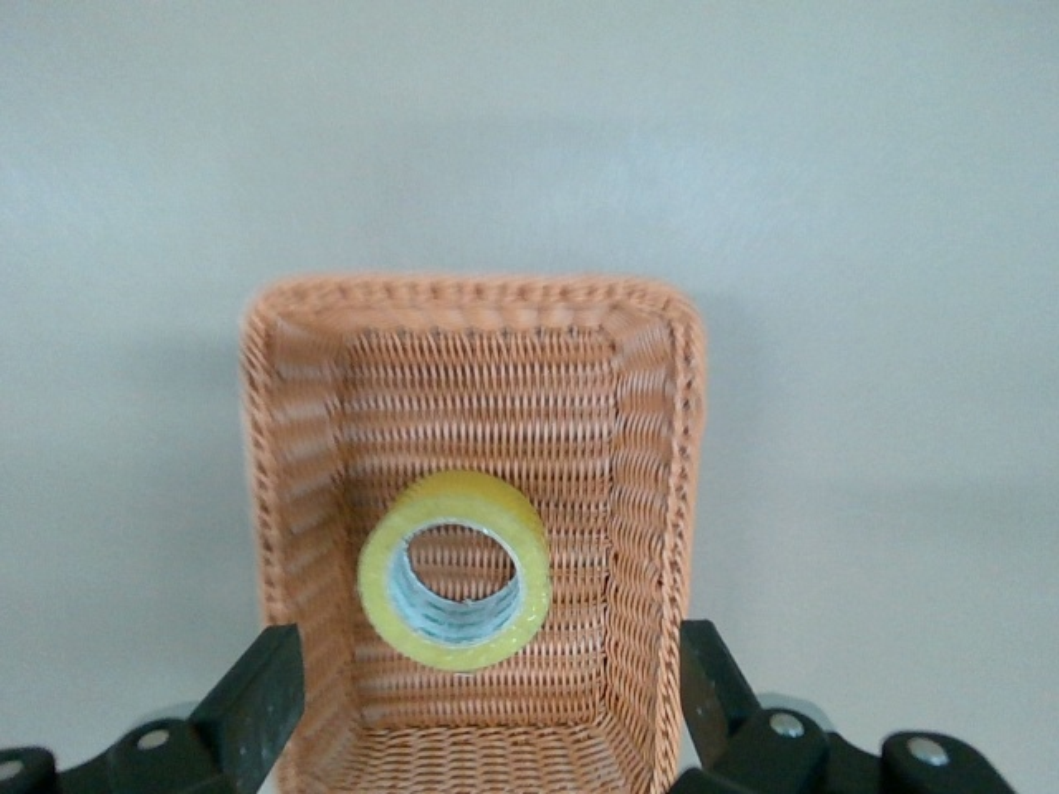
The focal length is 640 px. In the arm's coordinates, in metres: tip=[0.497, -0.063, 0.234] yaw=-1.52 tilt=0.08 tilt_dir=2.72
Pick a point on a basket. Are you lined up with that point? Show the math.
Basket: pixel (560, 387)
Going straight down, the gripper lands at: (525, 426)
Gap right in the picture ~ 0.021 m
Gap up in the picture ~ 0.025 m
Picture right, in the arm's axes = (cos(yaw), sin(yaw)) = (cos(-1.52), sin(-1.52)) = (0.051, -0.999)
Picture up, in the arm's axes = (-sin(yaw), cos(yaw)) = (0.999, 0.051)
Move = gap right * picture right + gap up * picture up = 0.021 * (0.051, -0.999) + 0.025 * (0.999, 0.051) = (0.026, -0.020) m
Target = tip + move = (0.497, -0.063) + (0.026, -0.020) = (0.523, -0.083) m
Distance to move = sqrt(0.026**2 + (-0.020)**2) = 0.033 m
Lined up (within 0.02 m)? 0.033 >= 0.02, so no
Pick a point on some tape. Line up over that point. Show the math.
Tape: pixel (450, 636)
Going straight down, the gripper lands at: (525, 426)
Gap right in the picture ~ -0.045 m
Gap up in the picture ~ -0.123 m
Picture right, in the arm's axes = (cos(yaw), sin(yaw)) = (cos(-1.52), sin(-1.52)) = (0.051, -0.999)
Picture up, in the arm's axes = (-sin(yaw), cos(yaw)) = (0.999, 0.051)
Move = gap right * picture right + gap up * picture up = -0.045 * (0.051, -0.999) + (-0.123) * (0.999, 0.051) = (-0.125, 0.039) m
Target = tip + move = (0.497, -0.063) + (-0.125, 0.039) = (0.372, -0.024) m
Distance to move = sqrt((-0.125)**2 + 0.039**2) = 0.131 m
Lined up before moving (within 0.02 m)? 0.131 >= 0.02, so no
